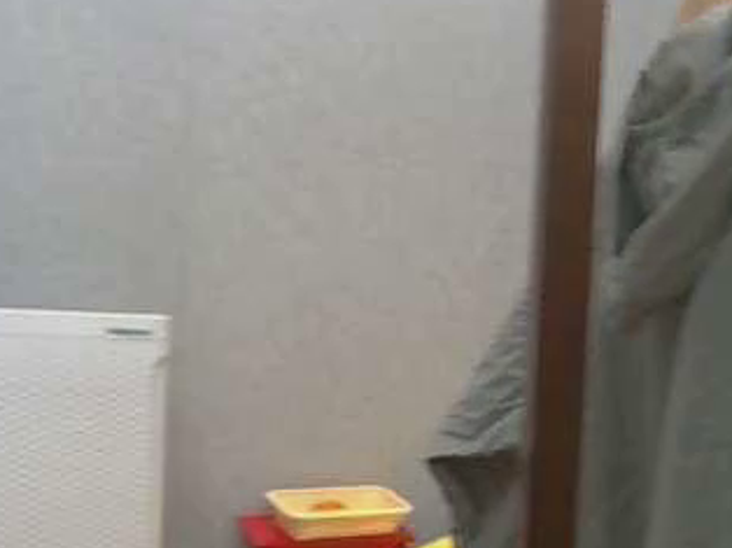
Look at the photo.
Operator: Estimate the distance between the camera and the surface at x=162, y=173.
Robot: Approximately 1.4 metres.
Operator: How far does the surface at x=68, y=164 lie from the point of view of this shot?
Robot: Approximately 1.4 metres.
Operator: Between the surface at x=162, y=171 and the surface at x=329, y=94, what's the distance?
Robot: Approximately 0.3 metres.
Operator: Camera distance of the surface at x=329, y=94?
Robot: Approximately 1.5 metres.
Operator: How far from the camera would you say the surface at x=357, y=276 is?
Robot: Approximately 1.5 metres.
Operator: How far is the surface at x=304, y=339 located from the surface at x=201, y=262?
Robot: Approximately 0.2 metres.
